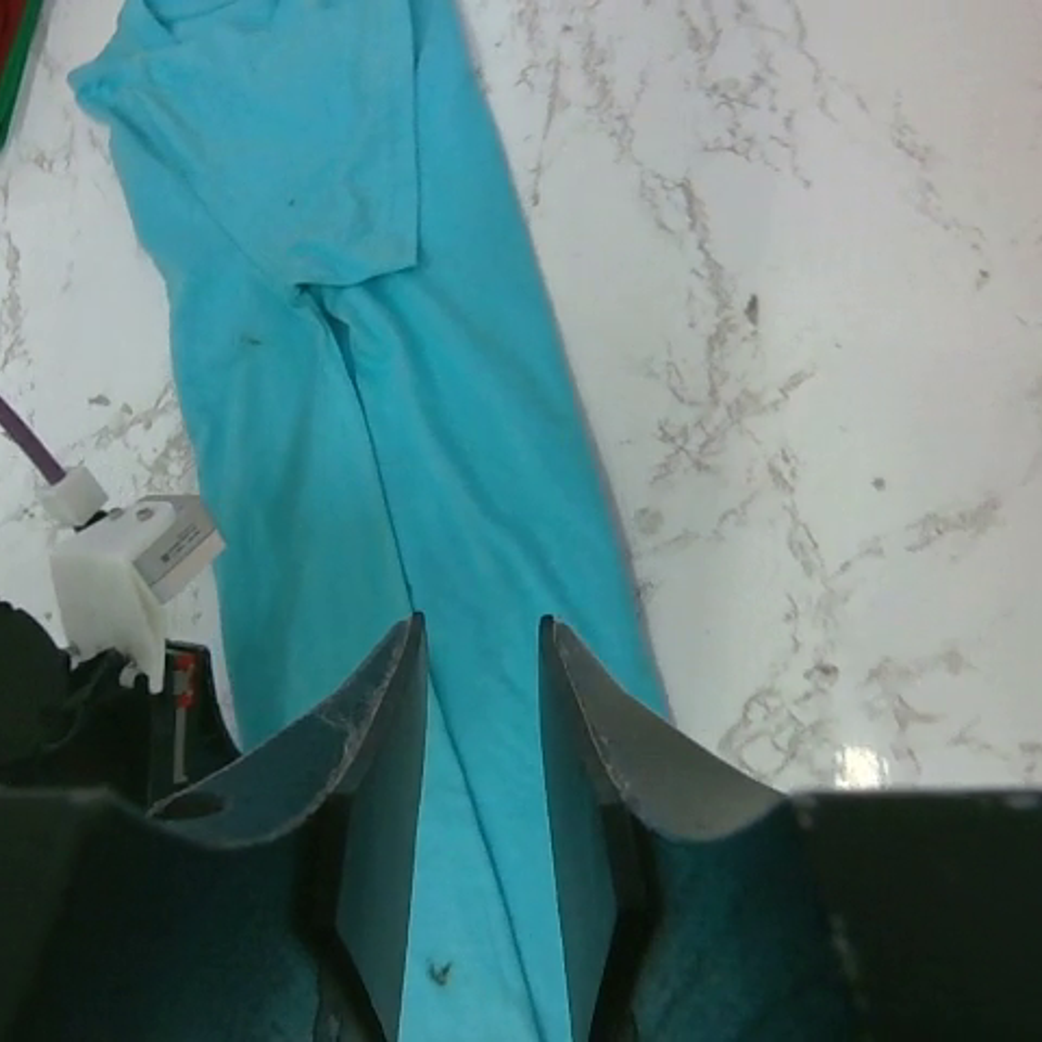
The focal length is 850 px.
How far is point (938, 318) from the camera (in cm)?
35.6
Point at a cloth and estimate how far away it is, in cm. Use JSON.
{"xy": [396, 456], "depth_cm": 41.5}
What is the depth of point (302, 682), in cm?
41.3
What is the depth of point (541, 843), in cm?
37.0
